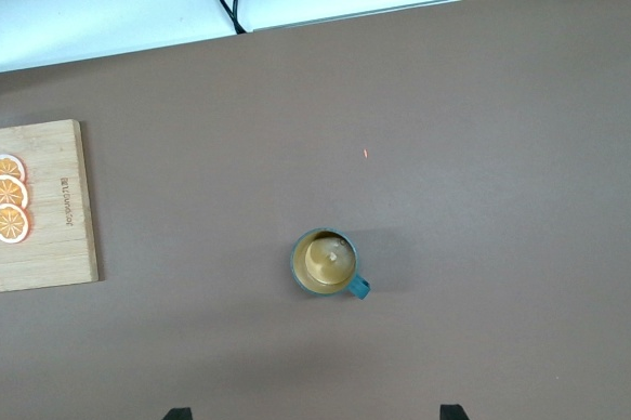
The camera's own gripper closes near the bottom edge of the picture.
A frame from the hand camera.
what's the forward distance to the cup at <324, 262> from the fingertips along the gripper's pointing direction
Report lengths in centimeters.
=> Roughly 43.6 cm
